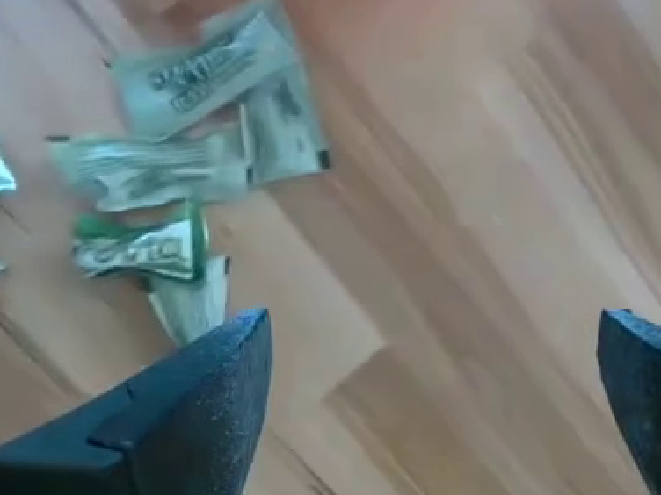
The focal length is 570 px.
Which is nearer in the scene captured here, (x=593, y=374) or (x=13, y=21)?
(x=13, y=21)

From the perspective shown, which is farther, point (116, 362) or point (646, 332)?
point (116, 362)

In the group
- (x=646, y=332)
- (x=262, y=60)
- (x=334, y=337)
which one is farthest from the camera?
(x=334, y=337)

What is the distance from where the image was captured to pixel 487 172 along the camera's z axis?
0.220m

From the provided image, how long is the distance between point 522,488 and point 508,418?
2.9 cm

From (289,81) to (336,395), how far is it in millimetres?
114

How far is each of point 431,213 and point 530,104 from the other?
61mm

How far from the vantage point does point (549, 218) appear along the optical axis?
0.731ft

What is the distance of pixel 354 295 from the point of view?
214 millimetres

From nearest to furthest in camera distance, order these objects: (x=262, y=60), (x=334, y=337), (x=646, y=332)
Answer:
1. (x=646, y=332)
2. (x=262, y=60)
3. (x=334, y=337)

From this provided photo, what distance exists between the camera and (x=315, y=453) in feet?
0.698

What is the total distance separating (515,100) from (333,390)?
0.437 feet

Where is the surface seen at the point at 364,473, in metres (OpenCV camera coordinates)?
(0.013, 0.084, 0.215)

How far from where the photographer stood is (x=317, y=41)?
0.212 metres

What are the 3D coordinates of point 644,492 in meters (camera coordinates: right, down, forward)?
(0.132, 0.103, 0.229)

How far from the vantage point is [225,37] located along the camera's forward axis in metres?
0.195

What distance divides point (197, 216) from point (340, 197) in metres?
0.051

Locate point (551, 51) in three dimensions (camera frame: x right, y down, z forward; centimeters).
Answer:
(9.0, -8.0, 22.3)

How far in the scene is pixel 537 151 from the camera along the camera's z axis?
22.2cm

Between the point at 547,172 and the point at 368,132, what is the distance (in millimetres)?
75

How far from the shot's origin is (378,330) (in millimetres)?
215

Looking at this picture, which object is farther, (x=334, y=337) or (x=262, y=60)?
(x=334, y=337)

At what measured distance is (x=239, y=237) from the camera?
0.685ft
